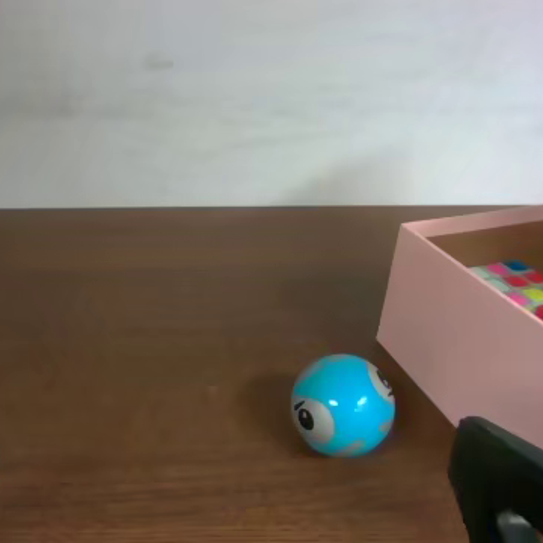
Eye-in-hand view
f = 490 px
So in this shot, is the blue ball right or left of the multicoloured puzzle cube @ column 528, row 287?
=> left
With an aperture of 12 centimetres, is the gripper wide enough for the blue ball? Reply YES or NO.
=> YES
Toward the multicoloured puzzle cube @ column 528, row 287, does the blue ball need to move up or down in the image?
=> up
